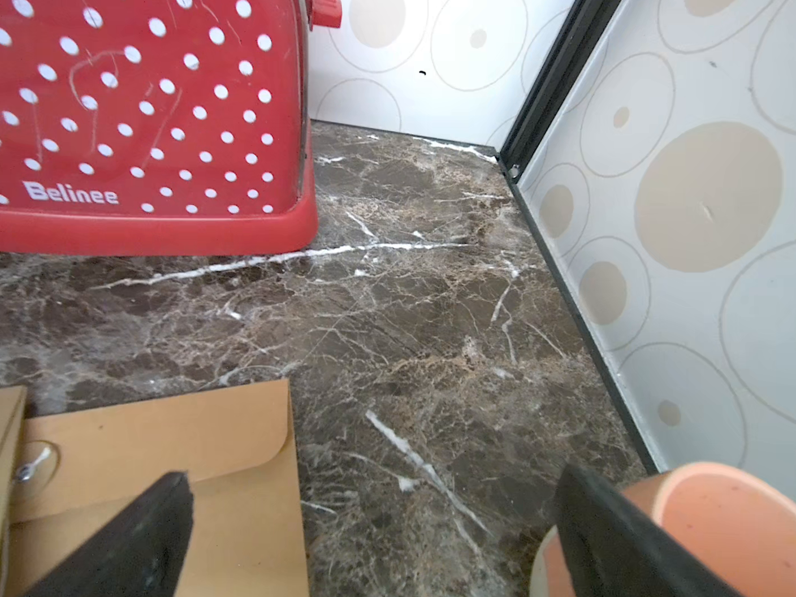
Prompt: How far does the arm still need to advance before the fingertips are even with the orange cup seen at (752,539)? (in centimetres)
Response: That'd be 2.2 cm.

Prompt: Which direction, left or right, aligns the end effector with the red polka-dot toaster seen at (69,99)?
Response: Pretty sure it's left.

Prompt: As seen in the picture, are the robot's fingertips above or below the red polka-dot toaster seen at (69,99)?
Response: The robot's fingertips appear below the red polka-dot toaster seen at (69,99) in the picture.

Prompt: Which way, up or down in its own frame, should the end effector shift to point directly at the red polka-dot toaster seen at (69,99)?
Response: Go up.

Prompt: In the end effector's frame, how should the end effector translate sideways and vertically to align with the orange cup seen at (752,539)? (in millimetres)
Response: The gripper should go 137 mm to the right and 56 mm down.

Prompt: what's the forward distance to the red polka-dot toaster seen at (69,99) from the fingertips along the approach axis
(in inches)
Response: 5.1 in more.

